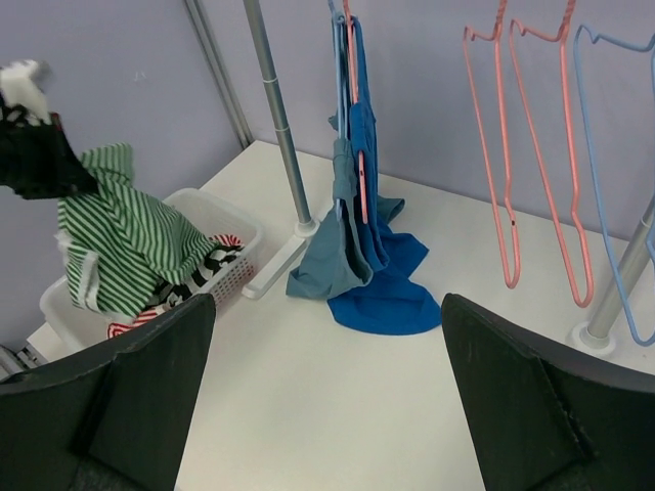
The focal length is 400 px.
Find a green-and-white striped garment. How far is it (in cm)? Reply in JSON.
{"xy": [124, 240], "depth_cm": 57.3}
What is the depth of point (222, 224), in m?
0.80
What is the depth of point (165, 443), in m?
0.10
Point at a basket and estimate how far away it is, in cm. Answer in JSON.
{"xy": [80, 327], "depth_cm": 68.4}
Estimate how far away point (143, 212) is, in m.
0.57
